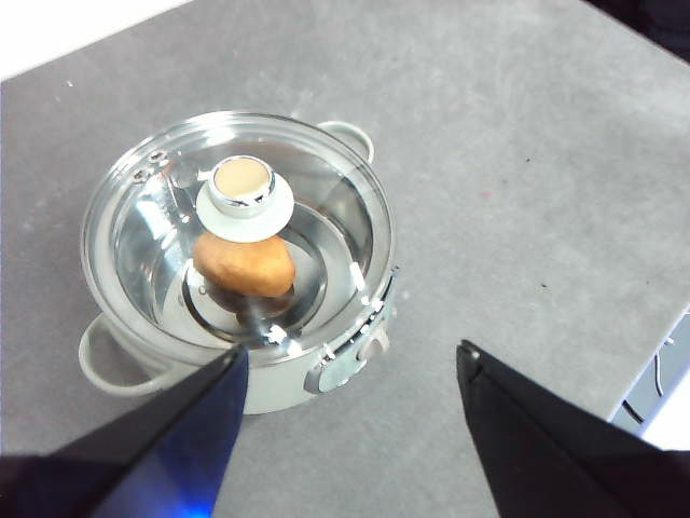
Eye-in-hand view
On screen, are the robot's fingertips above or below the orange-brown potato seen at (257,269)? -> below
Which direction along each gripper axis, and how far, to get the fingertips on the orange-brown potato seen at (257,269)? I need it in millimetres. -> left 82 mm, down 83 mm and forward 275 mm
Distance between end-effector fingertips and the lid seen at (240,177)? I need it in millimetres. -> about 242 mm
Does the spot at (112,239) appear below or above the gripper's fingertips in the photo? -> above
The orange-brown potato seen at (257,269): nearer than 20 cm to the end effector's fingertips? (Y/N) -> N
